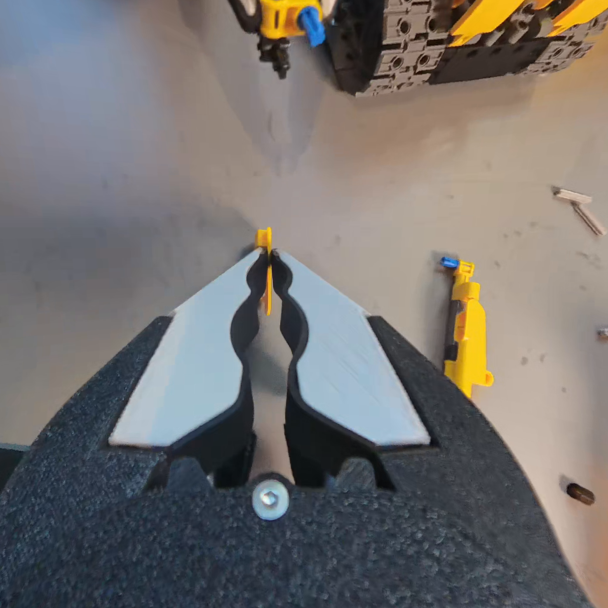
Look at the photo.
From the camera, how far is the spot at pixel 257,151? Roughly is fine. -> 7 in
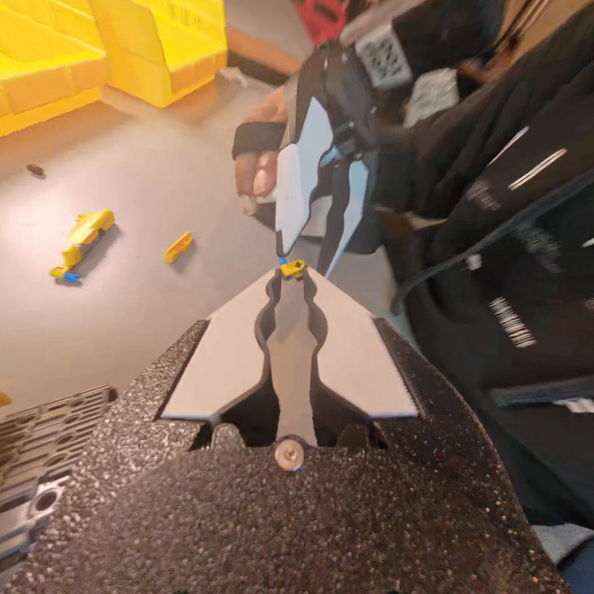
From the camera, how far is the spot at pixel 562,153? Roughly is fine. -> 7 in
